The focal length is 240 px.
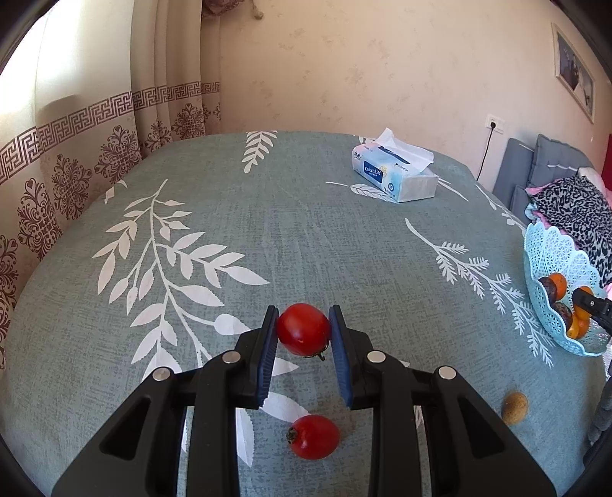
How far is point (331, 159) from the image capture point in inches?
16.05

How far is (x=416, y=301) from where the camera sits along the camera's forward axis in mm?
194

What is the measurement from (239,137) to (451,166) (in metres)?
0.488

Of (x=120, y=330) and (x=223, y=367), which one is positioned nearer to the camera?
(x=223, y=367)

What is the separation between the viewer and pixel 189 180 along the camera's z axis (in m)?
0.337

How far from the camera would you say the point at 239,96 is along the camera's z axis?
0.881 m

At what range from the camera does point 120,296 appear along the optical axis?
171 millimetres

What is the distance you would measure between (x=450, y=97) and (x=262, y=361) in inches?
55.21

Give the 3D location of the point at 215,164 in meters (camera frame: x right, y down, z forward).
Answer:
(-0.155, -0.155, 0.377)

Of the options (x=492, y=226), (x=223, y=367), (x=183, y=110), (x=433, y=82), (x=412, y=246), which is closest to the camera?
(x=223, y=367)

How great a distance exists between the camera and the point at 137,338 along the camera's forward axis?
5.75 inches

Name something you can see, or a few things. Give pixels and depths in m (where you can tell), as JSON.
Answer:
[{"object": "small tan fruit", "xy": [515, 408]}, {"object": "grey-green tablecloth", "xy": [306, 229], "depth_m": 0.259}, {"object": "red tomato", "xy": [303, 328], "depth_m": 0.107}, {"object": "tissue pack", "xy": [396, 173], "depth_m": 0.299}, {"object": "fruit basket", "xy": [550, 263]}]

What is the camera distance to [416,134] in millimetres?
1016

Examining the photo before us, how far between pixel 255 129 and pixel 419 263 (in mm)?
1030

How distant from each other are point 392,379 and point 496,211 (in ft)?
1.509

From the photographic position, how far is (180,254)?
0.716ft

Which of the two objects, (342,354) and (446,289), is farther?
(446,289)

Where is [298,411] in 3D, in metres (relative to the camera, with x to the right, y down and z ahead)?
(-0.003, 0.101, 0.125)
